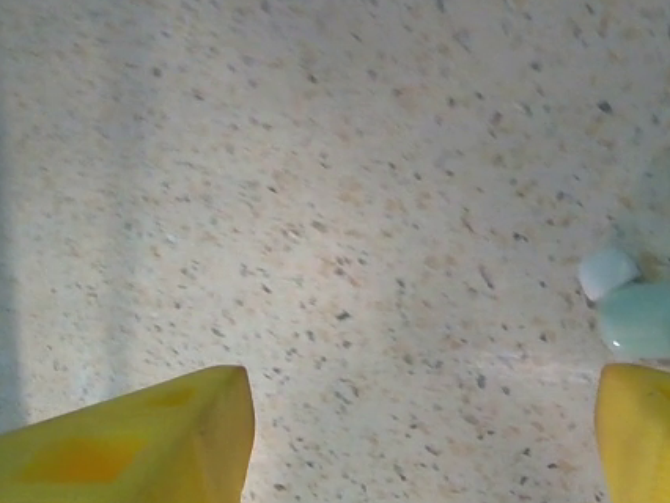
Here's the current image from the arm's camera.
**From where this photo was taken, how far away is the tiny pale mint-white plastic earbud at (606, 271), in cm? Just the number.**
12.9

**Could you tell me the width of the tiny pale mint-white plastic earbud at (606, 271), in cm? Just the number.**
1.2

